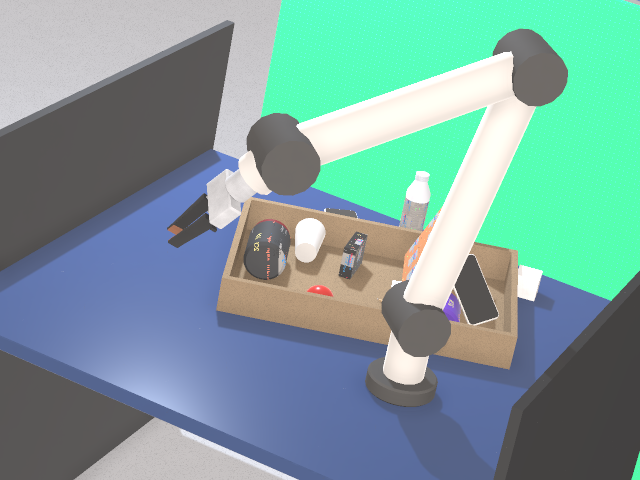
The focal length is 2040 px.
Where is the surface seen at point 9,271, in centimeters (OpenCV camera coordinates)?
(-62.1, 6.3, 408.4)

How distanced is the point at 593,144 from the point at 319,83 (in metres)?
0.70

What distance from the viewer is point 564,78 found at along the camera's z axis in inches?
143.35

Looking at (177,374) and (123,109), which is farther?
(123,109)

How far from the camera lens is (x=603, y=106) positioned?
182.16 inches

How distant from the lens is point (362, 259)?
438.5 cm

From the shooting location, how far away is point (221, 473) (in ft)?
16.03

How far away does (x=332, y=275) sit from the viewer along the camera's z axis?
4.32m

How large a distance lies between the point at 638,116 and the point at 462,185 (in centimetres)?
98.8

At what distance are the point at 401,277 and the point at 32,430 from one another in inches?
34.49

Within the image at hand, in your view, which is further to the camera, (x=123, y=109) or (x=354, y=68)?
(x=354, y=68)

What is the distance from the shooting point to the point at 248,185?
3.53 m

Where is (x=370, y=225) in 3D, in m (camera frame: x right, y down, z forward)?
(0.109, -0.031, 4.409)

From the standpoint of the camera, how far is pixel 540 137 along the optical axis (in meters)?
4.72

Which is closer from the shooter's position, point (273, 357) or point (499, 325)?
point (273, 357)

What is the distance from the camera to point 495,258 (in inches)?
173.87

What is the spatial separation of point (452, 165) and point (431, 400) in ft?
3.47
